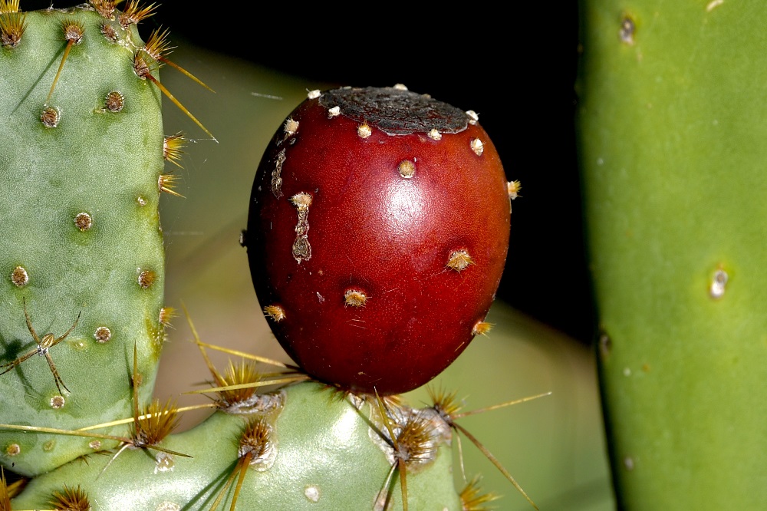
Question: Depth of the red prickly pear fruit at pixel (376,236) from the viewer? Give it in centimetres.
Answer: 19.3 cm

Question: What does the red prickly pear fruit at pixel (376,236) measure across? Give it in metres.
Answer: 0.047 m

